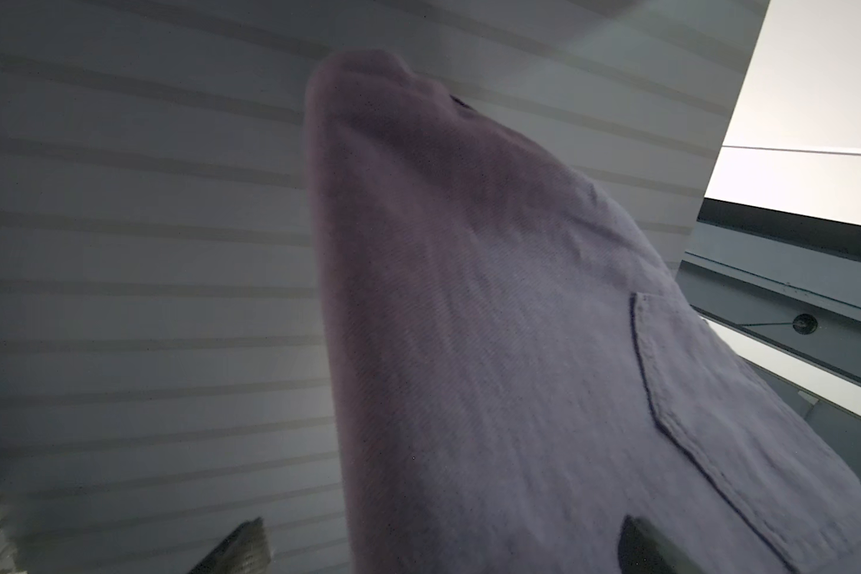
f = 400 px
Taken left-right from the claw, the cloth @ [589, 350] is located 65 mm to the right.
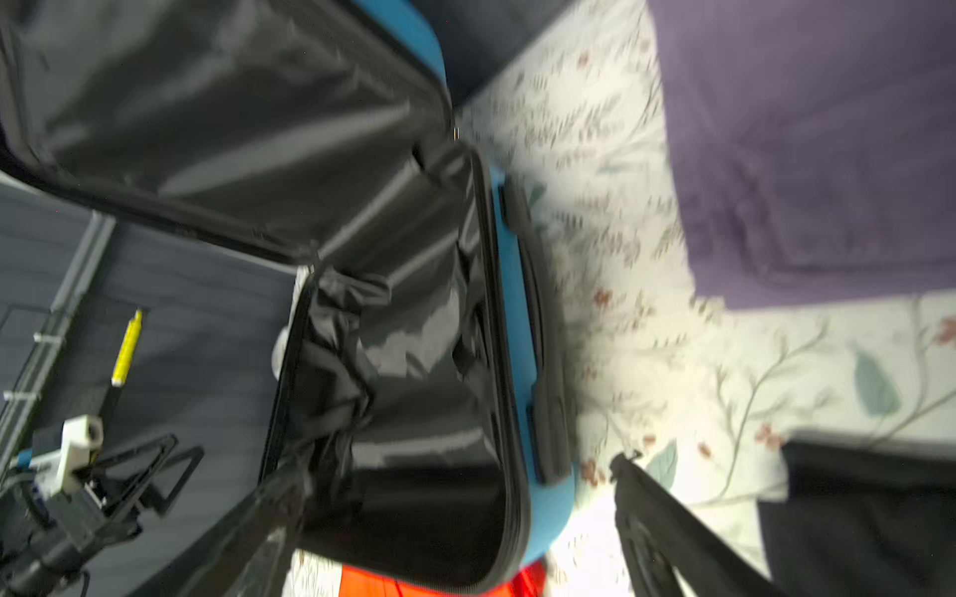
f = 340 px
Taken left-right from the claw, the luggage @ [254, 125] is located 185 mm to the left.
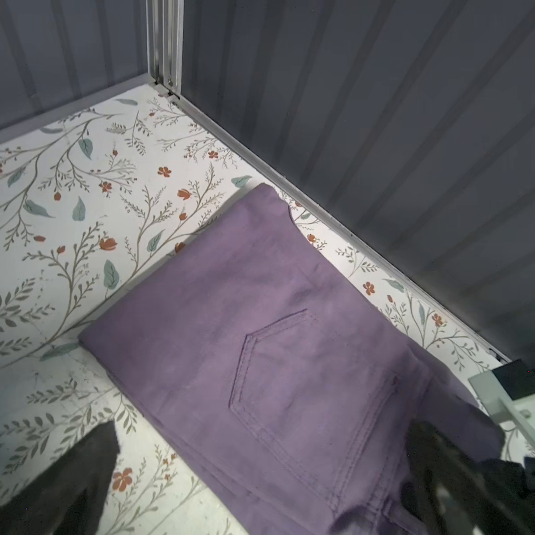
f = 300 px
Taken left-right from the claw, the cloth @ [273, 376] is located 15 mm to the right.
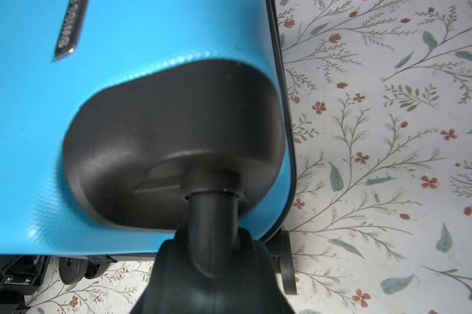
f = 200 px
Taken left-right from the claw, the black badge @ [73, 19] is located 65 mm to the left.
